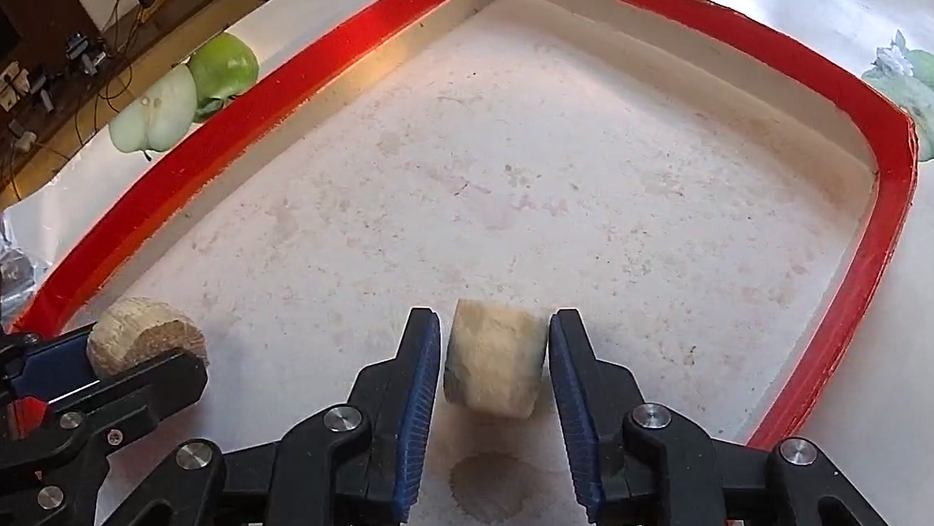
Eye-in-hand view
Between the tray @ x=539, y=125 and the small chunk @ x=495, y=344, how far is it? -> 9.3 cm
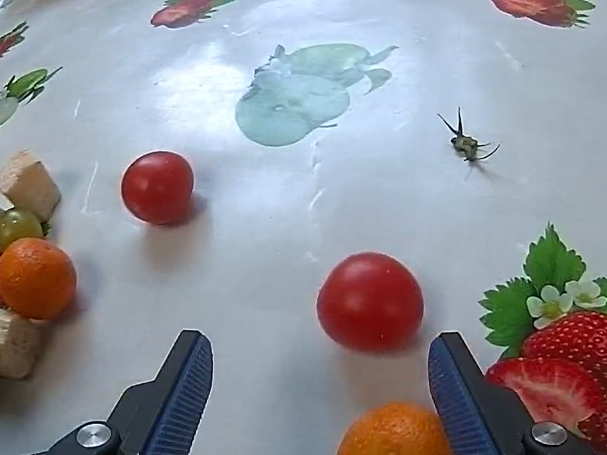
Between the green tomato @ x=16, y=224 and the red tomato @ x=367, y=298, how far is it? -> 17.1 cm
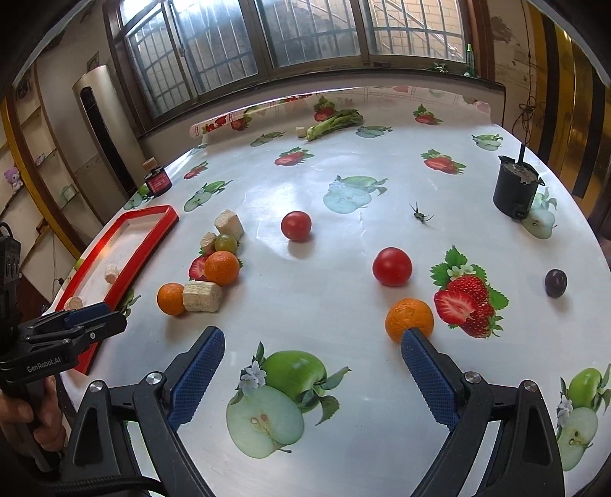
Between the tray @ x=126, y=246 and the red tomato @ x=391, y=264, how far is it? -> 44.2 cm
